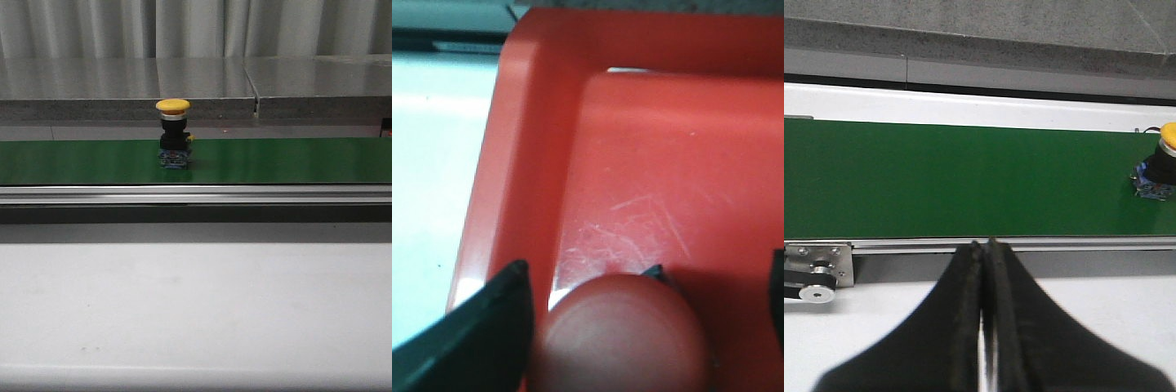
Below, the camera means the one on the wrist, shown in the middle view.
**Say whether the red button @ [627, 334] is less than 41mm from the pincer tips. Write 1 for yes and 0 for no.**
1

